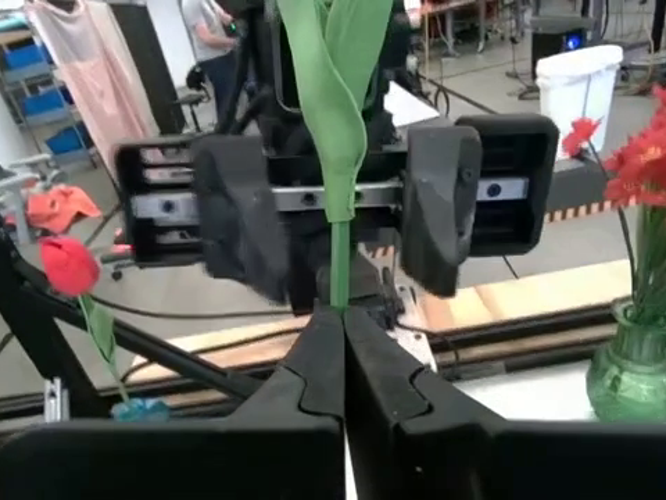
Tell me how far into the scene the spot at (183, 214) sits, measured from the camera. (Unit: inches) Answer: Roughly 7.6 inches from the viewpoint.
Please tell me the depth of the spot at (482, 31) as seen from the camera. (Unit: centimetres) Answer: It's roughly 611.0 centimetres from the lens.
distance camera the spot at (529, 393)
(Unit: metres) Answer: Estimated at 0.511 metres.
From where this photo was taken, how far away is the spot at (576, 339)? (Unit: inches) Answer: Maybe 21.6 inches.
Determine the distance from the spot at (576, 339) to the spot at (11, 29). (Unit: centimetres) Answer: My estimate is 512.0 centimetres.
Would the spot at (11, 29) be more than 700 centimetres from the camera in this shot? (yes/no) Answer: No.
